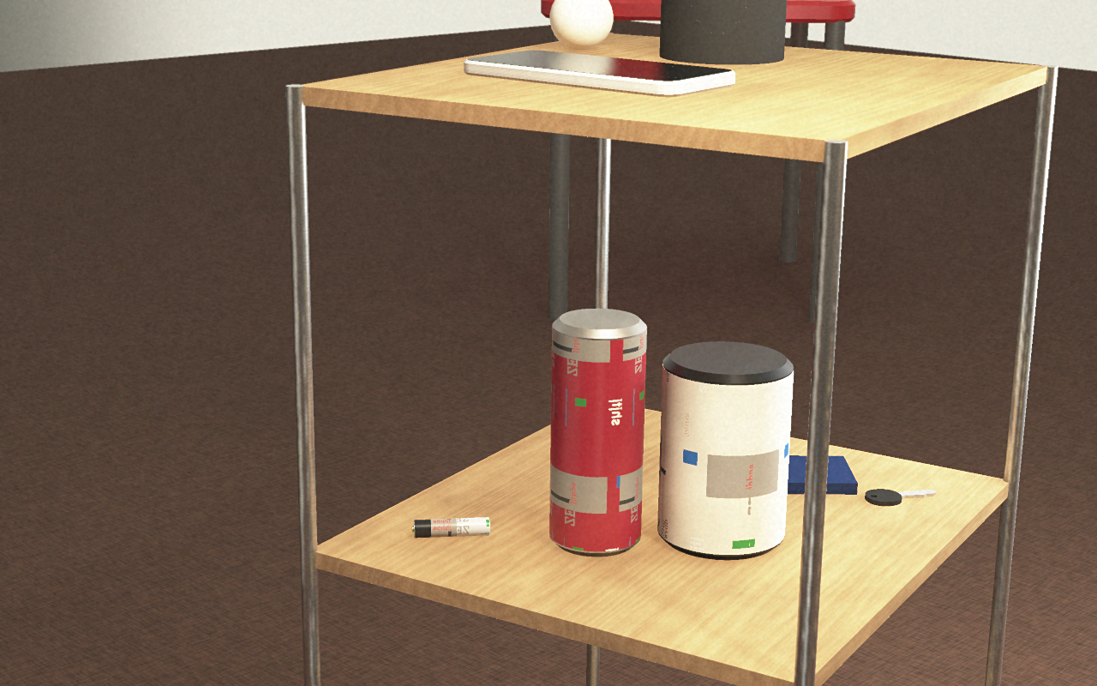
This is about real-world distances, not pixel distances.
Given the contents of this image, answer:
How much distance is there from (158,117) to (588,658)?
322.9cm

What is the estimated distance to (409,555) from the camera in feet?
3.214

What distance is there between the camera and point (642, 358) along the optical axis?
959mm

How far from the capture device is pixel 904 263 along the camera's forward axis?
2.870 meters

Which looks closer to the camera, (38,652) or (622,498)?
(622,498)

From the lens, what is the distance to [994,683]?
114.2cm

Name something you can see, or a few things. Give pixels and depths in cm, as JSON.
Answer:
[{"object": "key", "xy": [894, 496], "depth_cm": 106.8}, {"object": "can", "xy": [597, 430], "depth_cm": 95.5}]

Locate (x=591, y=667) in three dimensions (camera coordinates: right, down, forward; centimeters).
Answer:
(3.3, 24.7, 131.3)

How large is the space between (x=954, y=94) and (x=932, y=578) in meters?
0.820

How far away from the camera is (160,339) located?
7.822ft

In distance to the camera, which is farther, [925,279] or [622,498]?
[925,279]

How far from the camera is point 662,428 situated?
983mm

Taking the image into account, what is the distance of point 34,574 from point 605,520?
2.735ft

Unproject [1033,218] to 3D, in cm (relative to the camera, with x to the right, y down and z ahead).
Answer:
(29.6, -7.6, 105.5)

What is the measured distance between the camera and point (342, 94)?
897 mm

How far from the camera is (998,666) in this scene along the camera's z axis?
3.734 ft

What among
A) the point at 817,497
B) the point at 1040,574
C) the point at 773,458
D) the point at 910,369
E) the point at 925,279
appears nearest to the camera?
the point at 817,497

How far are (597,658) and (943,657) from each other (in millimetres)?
342
